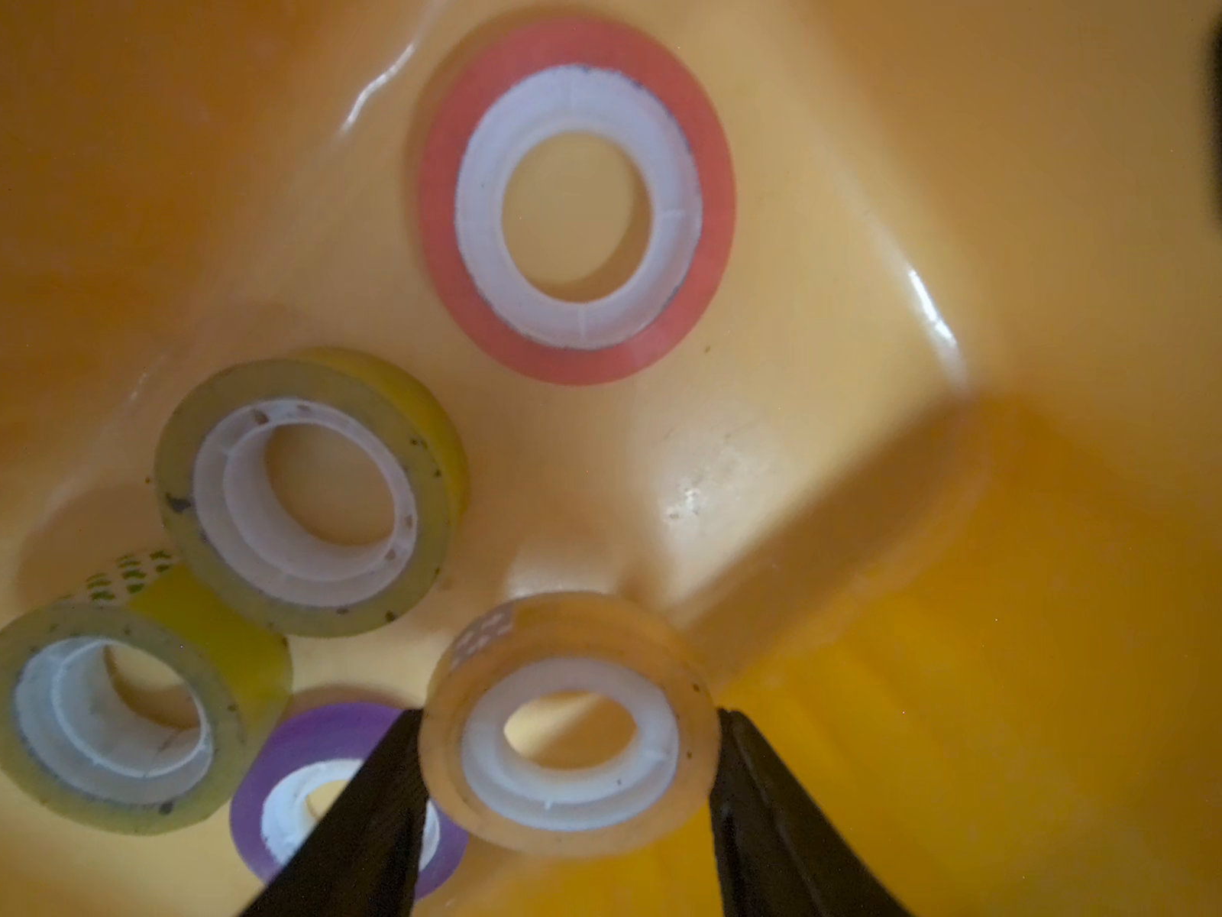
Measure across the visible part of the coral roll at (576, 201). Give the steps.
Actual size ~ 5.6 cm
Edges: (418, 201), (735, 201)
Size in the image = 735 - 418 = 317 px
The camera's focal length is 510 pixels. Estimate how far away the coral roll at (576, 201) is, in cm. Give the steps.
Distance from the camera = focal length * actual size / size in the image = 510 * 5.6 / 317 = 9.0 cm
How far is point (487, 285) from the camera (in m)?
0.093
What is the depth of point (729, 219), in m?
0.093
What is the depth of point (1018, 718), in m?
0.090
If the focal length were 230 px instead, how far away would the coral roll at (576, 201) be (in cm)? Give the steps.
Distance from the camera = focal length * actual size / size in the image = 230 * 5.6 / 317 = 4.1 cm
